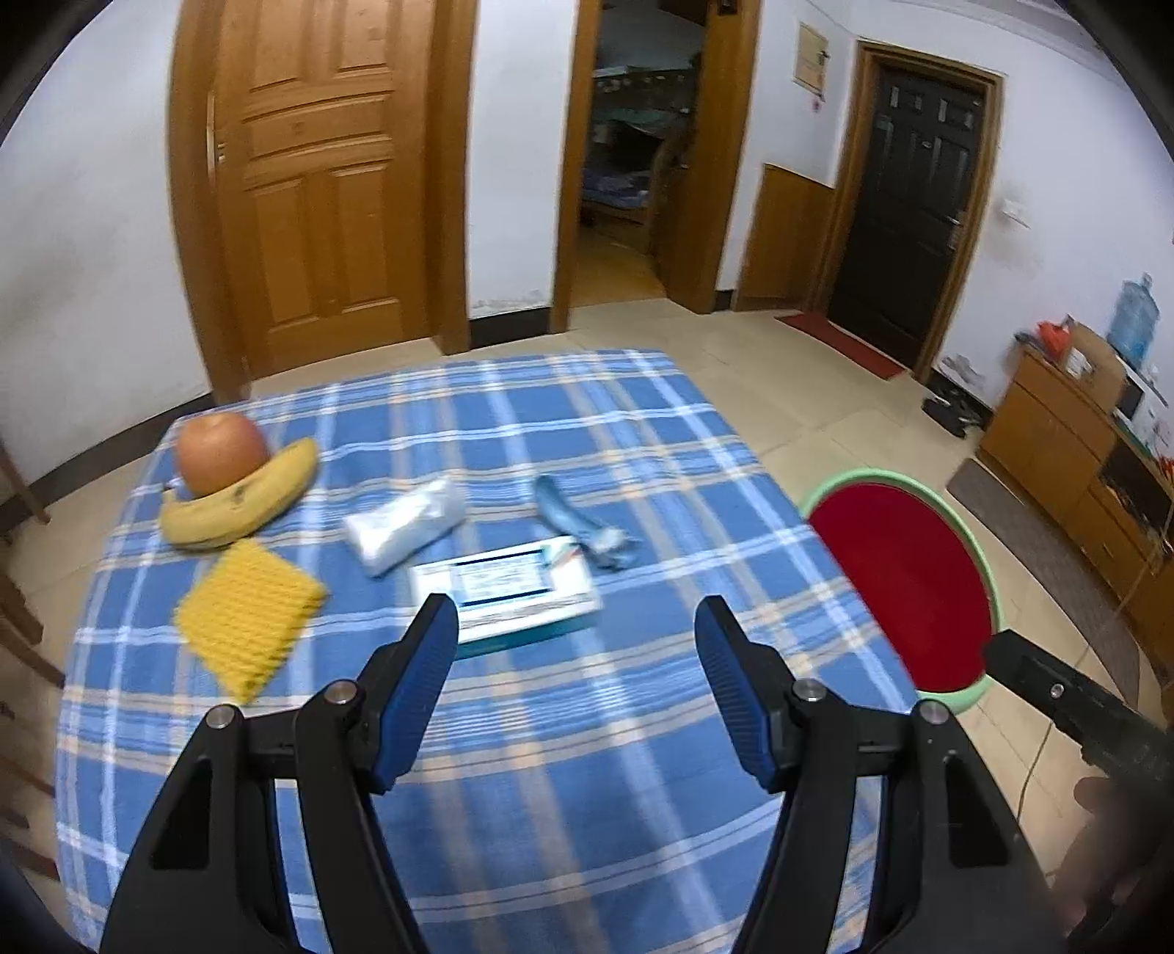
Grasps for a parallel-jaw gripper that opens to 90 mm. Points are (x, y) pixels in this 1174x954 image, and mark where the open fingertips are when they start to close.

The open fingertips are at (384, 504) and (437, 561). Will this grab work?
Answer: Yes

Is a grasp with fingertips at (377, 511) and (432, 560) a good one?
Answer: Yes

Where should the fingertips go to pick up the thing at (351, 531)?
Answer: [[346, 564], [476, 506]]

